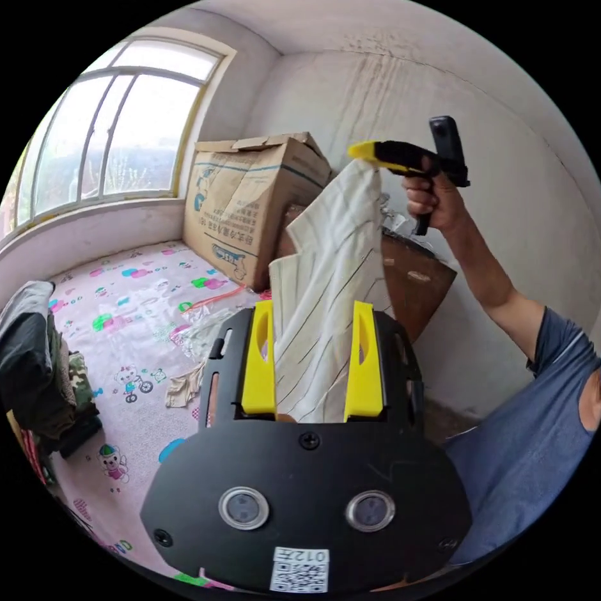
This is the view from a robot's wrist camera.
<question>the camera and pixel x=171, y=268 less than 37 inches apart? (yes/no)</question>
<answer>No.</answer>
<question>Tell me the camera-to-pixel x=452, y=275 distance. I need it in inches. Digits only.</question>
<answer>27.8</answer>
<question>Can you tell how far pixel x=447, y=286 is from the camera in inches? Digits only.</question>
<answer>28.8</answer>
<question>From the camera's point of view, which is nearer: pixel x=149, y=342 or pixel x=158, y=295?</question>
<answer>pixel x=149, y=342</answer>
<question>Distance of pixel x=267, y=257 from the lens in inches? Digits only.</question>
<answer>45.6</answer>
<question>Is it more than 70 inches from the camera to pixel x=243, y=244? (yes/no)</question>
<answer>No.</answer>
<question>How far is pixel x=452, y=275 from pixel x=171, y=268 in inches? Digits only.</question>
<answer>73.4</answer>
